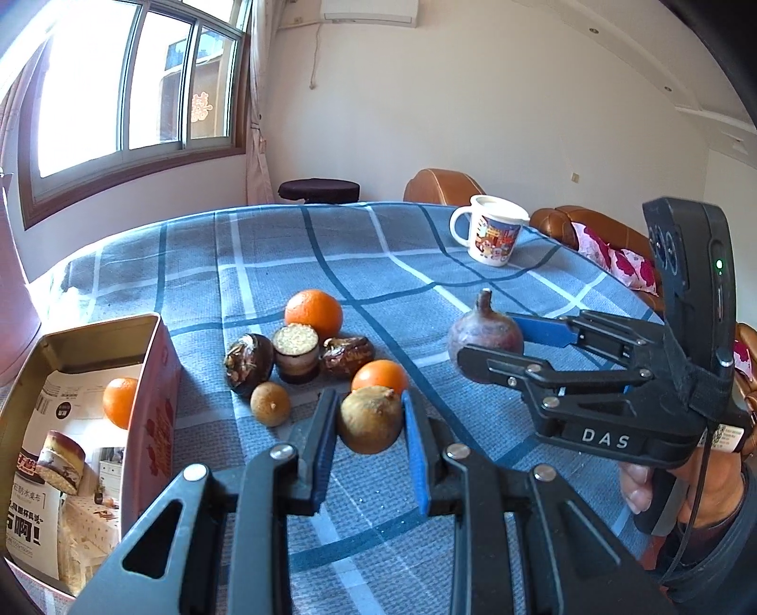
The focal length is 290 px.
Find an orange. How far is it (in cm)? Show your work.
Location: (313, 308)
Opposite edges: (289, 300), (341, 325)
Size in pixels = √((341 - 289)² + (325 - 300)²) = 58 px
True size ≈ 4.6 cm
Depth = focal length × true size / size in pixels = 290 × 4.6 / 58 = 23.0 cm
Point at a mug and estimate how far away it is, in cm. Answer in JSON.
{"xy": [497, 221], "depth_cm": 38.8}
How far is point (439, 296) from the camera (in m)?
0.32
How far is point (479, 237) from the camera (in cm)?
42.8
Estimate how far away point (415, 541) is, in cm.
11.6
